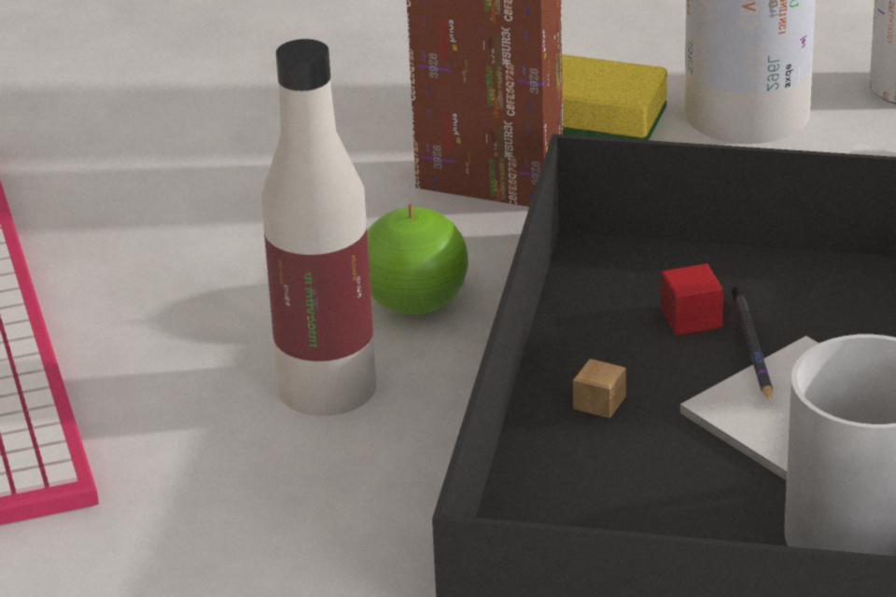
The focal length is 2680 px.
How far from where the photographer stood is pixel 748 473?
5.038ft

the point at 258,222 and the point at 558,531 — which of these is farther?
the point at 258,222

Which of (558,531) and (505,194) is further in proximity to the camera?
(505,194)

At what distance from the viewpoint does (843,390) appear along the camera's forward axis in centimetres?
147.9

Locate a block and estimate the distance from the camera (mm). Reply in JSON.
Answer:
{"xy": [692, 299], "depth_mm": 1640}

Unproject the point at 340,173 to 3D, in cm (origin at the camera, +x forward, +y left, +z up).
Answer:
(152.6, 6.1, 7.1)

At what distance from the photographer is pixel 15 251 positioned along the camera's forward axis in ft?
5.709

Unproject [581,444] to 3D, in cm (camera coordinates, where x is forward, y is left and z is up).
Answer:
(156.4, -7.8, -8.5)

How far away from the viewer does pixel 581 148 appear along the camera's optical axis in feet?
5.637

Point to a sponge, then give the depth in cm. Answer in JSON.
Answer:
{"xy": [611, 98], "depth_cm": 184.4}

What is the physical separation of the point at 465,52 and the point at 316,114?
0.257 metres

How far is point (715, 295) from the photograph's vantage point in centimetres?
164.2

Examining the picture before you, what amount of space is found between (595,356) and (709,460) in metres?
0.124

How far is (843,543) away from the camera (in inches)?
56.65

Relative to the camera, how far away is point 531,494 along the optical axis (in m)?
1.526

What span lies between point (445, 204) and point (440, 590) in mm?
433

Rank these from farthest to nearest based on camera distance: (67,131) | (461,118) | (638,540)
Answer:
(67,131) → (461,118) → (638,540)

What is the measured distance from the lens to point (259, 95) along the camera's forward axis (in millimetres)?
1929

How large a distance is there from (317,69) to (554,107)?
31.2 centimetres
